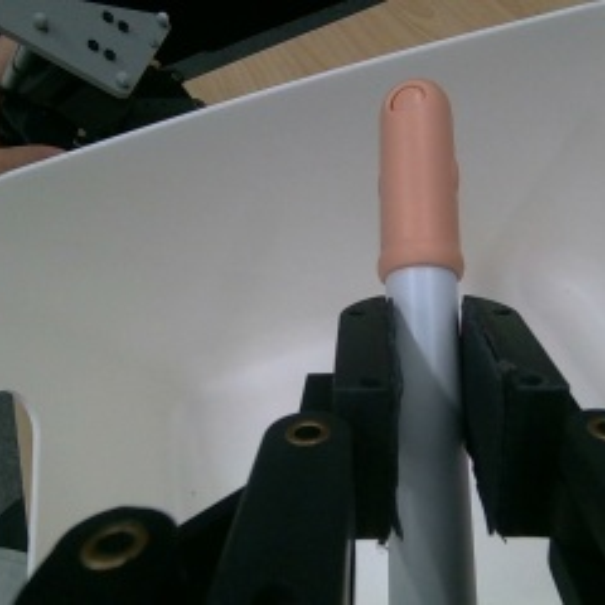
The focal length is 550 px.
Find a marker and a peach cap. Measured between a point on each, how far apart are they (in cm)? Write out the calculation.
Marker: pixel (419, 260), depth ≈ 10.5 cm
Peach cap: pixel (419, 172), depth ≈ 11.3 cm
Offset in the image plane ≈ 1.9 cm
Depth offset = 11.3 - 10.5 = 0.8 cm
Total distance = √(offset in the image plane² + depth offset²) = √(1.9² + 0.8²) = 2.1 cm
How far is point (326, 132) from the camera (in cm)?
18.4
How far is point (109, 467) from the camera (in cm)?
23.3
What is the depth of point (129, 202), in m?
0.183
